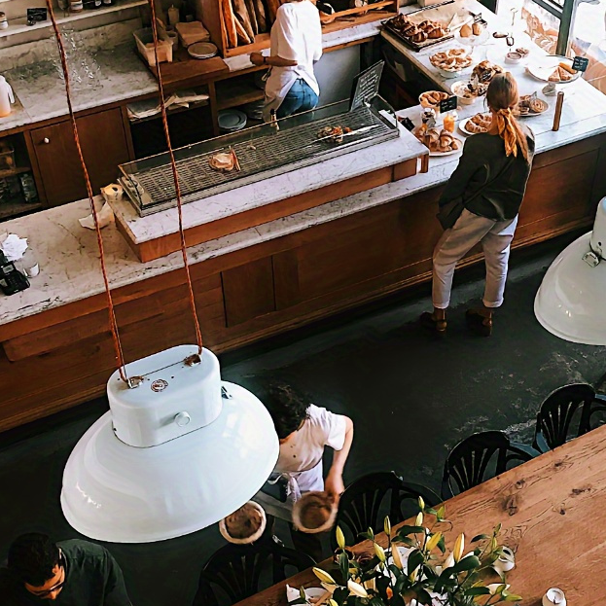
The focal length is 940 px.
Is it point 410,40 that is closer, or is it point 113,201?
point 113,201

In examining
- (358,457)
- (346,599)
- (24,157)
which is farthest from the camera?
(24,157)

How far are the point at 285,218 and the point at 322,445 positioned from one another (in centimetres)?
176

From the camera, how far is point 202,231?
5.00m

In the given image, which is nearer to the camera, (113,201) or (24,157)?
(113,201)

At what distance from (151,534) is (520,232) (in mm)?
4375

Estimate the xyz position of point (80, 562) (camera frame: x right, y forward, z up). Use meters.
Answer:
(-0.80, 3.38, -0.93)

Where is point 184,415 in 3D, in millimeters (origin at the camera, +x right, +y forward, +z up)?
(-264, 2112, -252)

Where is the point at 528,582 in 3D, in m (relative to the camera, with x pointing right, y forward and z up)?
(0.84, 3.42, -1.04)

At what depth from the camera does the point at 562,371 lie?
5.30 metres

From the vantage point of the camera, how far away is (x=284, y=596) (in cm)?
343

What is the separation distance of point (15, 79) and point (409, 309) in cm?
289

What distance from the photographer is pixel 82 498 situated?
2174mm

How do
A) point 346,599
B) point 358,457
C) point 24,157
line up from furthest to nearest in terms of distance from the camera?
point 24,157, point 358,457, point 346,599

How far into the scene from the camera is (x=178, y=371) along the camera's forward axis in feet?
6.99

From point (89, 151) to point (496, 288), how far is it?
2.71 metres

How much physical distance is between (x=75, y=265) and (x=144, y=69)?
1.86 meters

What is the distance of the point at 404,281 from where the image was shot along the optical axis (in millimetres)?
5826

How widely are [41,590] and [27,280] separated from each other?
201 centimetres

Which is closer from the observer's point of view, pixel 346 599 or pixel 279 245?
pixel 346 599

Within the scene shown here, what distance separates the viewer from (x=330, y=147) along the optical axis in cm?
535

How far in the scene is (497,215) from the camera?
16.5 ft

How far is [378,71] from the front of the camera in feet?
17.7
